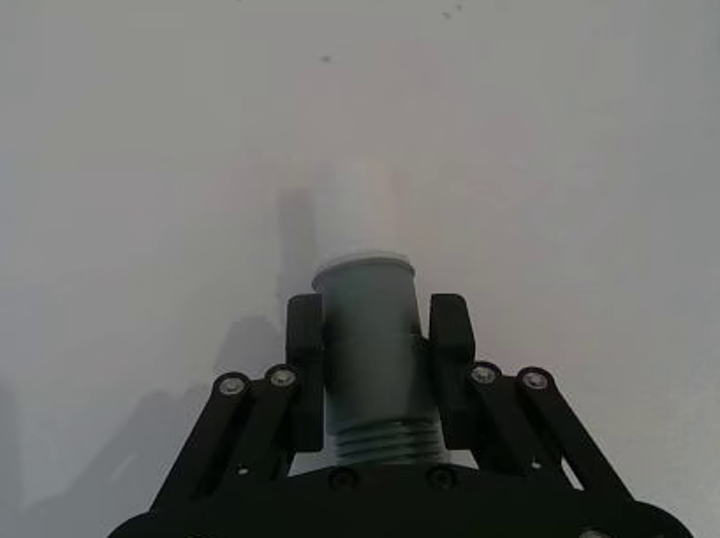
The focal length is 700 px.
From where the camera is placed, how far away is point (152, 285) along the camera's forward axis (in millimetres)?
212

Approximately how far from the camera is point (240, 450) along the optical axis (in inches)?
5.47

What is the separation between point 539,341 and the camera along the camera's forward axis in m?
0.209

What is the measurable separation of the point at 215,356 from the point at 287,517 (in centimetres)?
9.9

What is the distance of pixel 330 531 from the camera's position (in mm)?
110

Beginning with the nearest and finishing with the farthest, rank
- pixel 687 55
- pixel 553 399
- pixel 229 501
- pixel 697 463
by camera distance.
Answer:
pixel 229 501
pixel 553 399
pixel 697 463
pixel 687 55

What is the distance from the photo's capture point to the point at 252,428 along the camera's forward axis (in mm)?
144

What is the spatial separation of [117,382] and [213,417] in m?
0.068

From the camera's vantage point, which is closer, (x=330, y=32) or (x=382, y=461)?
(x=382, y=461)

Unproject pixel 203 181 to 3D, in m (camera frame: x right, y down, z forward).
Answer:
(-0.051, -0.028, 0.224)

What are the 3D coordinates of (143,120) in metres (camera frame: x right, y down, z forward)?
(-0.073, -0.050, 0.230)

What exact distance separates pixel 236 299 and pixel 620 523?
0.432 ft

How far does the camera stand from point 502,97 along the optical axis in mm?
238

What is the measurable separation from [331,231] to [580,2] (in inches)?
5.93

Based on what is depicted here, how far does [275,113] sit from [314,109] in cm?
1.3

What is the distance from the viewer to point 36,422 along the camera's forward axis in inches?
7.71

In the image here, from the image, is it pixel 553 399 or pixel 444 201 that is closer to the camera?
pixel 553 399

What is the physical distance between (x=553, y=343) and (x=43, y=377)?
150mm

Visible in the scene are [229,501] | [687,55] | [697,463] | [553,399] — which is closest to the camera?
[229,501]

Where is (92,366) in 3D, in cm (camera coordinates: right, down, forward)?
(-7.8, 2.8, 20.2)

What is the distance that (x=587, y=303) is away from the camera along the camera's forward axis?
21.3 centimetres

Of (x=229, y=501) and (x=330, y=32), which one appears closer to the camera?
(x=229, y=501)

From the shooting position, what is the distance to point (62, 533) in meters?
0.187
